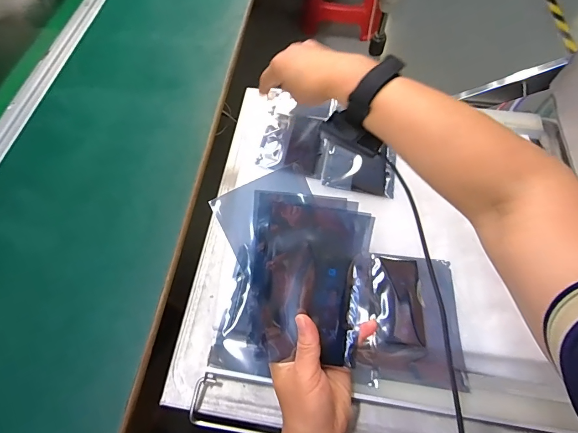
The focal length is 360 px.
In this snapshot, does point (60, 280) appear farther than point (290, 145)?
No

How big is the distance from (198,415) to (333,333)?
175 mm

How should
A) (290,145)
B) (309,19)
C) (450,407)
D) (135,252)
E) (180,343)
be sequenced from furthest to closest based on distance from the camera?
(309,19) > (290,145) > (135,252) > (180,343) > (450,407)

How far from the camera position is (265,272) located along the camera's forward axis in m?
0.339

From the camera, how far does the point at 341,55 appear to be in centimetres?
40.1

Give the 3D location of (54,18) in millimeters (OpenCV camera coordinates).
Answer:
(-465, -395, 692)

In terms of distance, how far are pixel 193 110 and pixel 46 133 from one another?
0.220m

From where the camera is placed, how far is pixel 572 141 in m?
0.502

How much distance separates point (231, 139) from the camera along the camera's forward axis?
565mm

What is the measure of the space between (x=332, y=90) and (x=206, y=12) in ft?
1.464

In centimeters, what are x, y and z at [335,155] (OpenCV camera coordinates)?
(6.4, -8.7, 52.2)

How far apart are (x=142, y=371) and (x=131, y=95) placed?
420 millimetres

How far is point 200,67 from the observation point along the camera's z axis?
2.054 feet

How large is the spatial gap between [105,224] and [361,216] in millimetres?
341

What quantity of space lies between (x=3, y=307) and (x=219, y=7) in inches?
24.79

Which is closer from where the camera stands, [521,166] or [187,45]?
[521,166]

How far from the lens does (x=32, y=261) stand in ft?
1.426

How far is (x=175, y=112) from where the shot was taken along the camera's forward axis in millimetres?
568

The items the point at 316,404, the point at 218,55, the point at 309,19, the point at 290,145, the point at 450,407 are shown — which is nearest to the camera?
the point at 316,404

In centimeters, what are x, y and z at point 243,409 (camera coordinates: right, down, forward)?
(-5.0, 20.8, 38.9)

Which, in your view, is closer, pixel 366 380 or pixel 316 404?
pixel 316 404

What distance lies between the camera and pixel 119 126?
0.534m

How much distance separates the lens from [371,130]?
39.3cm
